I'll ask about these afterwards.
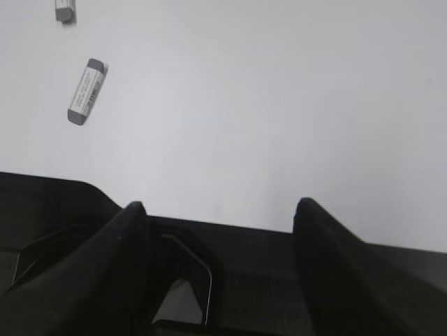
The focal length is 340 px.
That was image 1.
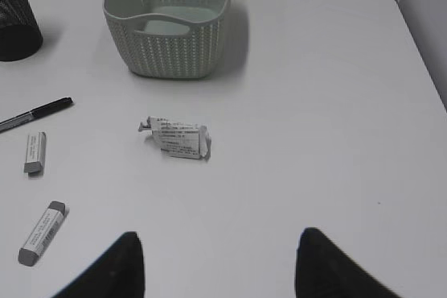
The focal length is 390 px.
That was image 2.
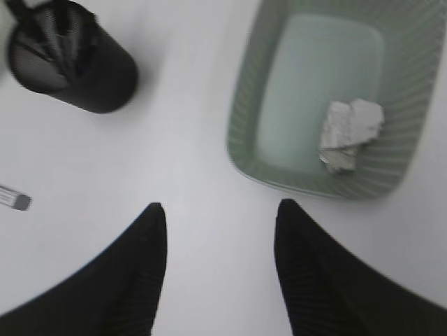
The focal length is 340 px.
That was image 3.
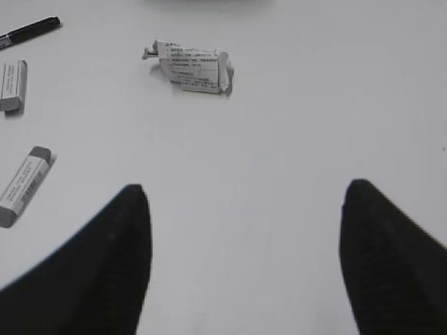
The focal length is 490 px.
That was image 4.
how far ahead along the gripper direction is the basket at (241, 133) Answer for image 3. 0.219 m
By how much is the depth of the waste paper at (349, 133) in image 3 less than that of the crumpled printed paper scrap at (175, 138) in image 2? 0.116 m
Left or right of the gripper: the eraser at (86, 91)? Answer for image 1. left
